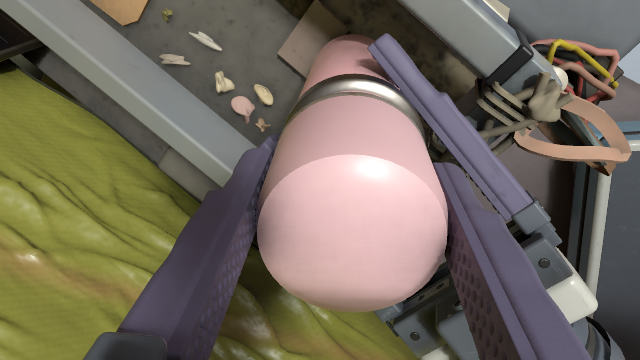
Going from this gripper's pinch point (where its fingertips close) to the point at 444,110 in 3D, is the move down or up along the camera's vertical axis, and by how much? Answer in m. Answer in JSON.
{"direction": "up", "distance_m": 0.028}

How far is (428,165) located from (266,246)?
0.055 m

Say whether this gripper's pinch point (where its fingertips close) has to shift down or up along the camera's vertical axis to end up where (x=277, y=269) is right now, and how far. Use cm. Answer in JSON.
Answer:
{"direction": "down", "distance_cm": 3.0}

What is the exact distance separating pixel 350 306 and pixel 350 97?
0.243 ft

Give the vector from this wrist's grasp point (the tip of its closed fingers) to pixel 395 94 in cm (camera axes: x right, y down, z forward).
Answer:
(1.9, -3.3, 0.4)

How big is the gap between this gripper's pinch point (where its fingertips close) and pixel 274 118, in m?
0.201

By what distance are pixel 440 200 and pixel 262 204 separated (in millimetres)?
52

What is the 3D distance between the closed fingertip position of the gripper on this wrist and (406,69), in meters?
0.055

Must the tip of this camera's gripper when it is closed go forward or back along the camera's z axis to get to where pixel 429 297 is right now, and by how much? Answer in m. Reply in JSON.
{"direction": "forward", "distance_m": 0.034}

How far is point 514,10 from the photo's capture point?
294mm

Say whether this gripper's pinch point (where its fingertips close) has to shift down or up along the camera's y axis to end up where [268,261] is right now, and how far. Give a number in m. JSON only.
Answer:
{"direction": "down", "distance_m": 0.027}

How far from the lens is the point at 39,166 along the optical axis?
31.4 cm

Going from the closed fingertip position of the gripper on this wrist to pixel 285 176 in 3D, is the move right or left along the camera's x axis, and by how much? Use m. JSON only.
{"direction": "left", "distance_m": 0.022}

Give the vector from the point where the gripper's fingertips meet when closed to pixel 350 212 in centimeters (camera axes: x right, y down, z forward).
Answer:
(-0.4, 1.1, -5.2)

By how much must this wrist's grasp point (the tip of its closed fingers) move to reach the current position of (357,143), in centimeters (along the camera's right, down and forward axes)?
(-0.2, -0.8, -5.0)

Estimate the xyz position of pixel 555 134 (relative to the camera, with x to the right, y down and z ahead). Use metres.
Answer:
(0.135, -0.026, 0.238)

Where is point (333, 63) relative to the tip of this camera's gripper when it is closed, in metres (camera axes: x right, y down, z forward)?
(-0.005, -0.058, 0.048)

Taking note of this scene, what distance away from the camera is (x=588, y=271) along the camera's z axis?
917mm

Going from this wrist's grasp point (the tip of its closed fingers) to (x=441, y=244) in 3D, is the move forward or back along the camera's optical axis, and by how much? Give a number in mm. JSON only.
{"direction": "back", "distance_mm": 45}

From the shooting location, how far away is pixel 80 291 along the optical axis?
10.88 inches
